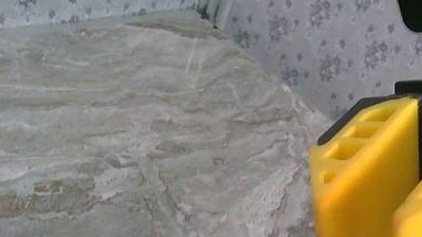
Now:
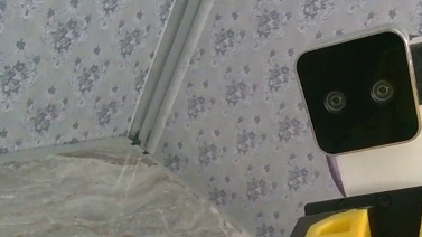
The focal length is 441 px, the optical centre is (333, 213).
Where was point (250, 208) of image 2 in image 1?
[323, 89]
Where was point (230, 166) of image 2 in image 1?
[302, 41]
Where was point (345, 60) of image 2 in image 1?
moved
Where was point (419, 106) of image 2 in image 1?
moved
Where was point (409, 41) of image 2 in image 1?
moved
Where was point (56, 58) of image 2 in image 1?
out of view
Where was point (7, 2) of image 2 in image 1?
out of view
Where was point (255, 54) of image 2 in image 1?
out of view
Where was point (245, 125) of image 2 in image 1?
out of view
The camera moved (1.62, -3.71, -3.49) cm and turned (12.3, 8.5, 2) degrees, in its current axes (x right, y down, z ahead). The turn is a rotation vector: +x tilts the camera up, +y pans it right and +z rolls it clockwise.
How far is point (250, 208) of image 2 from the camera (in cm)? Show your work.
In image 1: (323, 89)
Lens distortion: small
With the camera's turn undone = (323, 89) rotated by (-12.3, -8.5, -2) degrees = (256, 187)
Disparity in y = 187 - 208 = -21 px
Pixels from centre = 187 - 213 = -26 px
Depth = (focal length * move down - pixels from centre * move ahead) / disparity = (441 * (-3.71) - (-26) * (-3.49)) / (-21) = (-1636.11 - 90.74) / (-21) = -1726.85 / (-21) = 82.2 cm
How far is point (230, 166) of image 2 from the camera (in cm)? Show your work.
In image 1: (302, 41)
Lens distortion: small
With the camera's turn undone = (302, 41) rotated by (-12.3, -8.5, -2) degrees = (234, 143)
Disparity in y = 143 - 166 = -23 px
Pixels from centre = 143 - 213 = -70 px
Depth = (focal length * move down - pixels from centre * move ahead) / disparity = (441 * (-3.71) - (-70) * (-3.49)) / (-23) = (-1636.11 - 244.3) / (-23) = -1880.41 / (-23) = 81.8 cm
